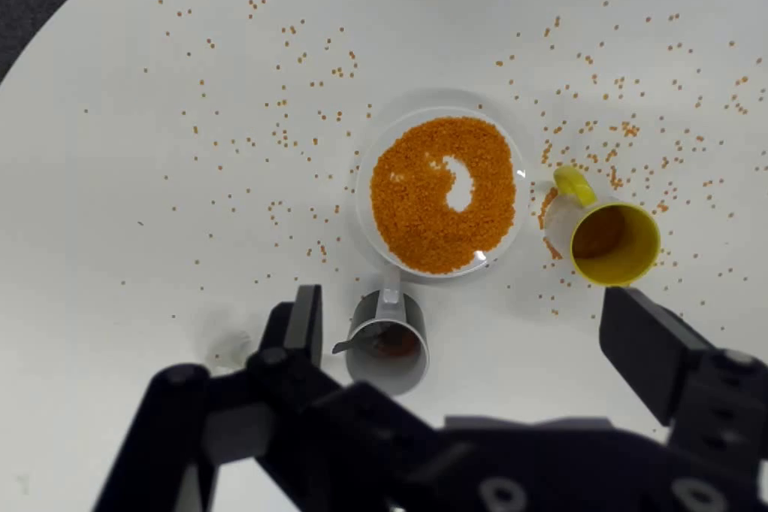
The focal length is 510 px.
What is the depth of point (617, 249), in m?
0.544
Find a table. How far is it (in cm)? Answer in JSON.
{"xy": [50, 272], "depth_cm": 63.3}
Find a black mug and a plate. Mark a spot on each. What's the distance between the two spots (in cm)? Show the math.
Black mug: at (396, 377), depth: about 54.9 cm
Plate: at (461, 189), depth: about 56.5 cm
Gap in the image plane: about 21.5 cm
Depth gap = 56.5 - 54.9 = 1.6 cm
Total distance = sqrt(gap in the image plane^2 + depth gap^2) = sqrt(21.5^2 + 1.6^2) = 21.6 cm
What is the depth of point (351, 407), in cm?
9.4
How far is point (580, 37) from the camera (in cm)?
53.0
